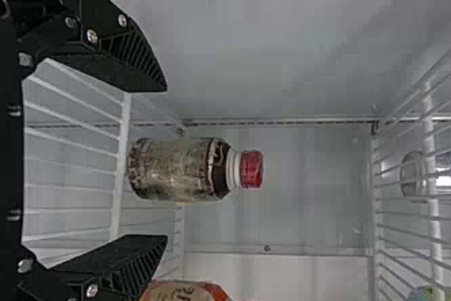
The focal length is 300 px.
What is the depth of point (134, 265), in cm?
14.0
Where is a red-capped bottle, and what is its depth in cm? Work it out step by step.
Location: (192, 170)
Edges: (127, 170), (262, 170)
Span in pixels = 262 - 127 = 135 px
Actual span: about 12.8 cm
Distance = focal length * actual span / span in pixels = 300 * 12.8 / 135 = 28.4 cm
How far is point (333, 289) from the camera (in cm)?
40.2
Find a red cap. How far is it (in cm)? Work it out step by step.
Location: (252, 157)
Edges: (251, 151), (251, 187)
Span in pixels = 187 - 151 = 36 px
Actual span: about 3.6 cm
Distance = focal length * actual span / span in pixels = 300 * 3.6 / 36 = 30.0 cm
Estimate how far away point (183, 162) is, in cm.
27.3
